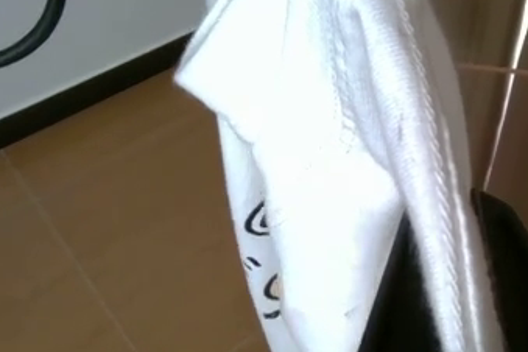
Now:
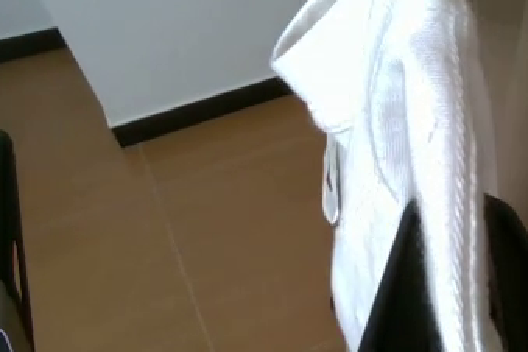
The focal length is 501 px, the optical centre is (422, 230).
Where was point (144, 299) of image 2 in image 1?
[50, 323]
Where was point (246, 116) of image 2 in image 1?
[124, 100]
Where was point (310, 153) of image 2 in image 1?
[203, 129]
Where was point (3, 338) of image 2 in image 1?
out of view
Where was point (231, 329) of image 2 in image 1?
[157, 335]
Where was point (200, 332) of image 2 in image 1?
[123, 345]
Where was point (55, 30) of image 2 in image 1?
out of view
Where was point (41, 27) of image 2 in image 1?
out of view
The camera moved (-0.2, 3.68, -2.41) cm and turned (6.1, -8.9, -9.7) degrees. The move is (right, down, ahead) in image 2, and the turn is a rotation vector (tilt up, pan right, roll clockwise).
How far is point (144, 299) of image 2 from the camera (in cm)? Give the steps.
Same point in image 1: (50, 323)
Lens distortion: too large to triangulate
Depth by eye: about 143.8 cm
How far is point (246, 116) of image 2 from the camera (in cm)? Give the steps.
Same point in image 1: (124, 100)
Lens distortion: small
Corrected for the turn = (124, 100) rotated by (-6.1, 8.9, 9.7) degrees = (245, 125)
Parallax in y = 125 - 116 = 9 px, too small to triangulate
Depth by eye: about 202.2 cm
